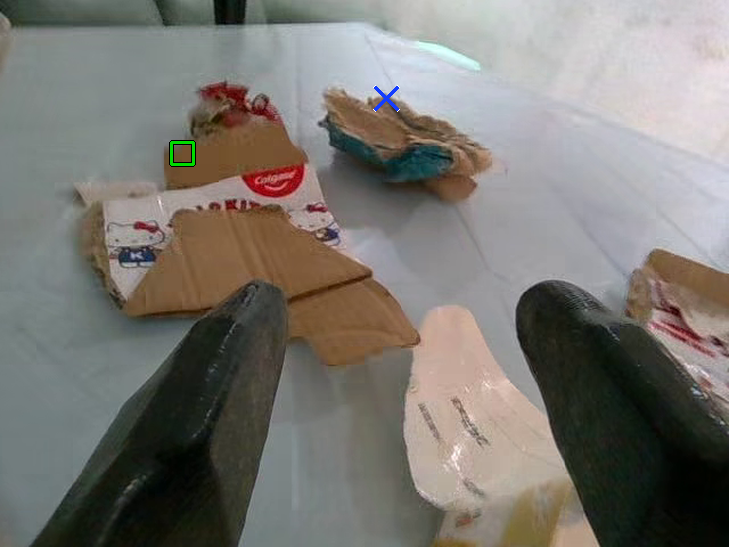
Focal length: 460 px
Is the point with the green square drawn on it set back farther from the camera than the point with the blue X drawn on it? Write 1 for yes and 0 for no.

0

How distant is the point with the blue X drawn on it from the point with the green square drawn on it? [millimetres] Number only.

180

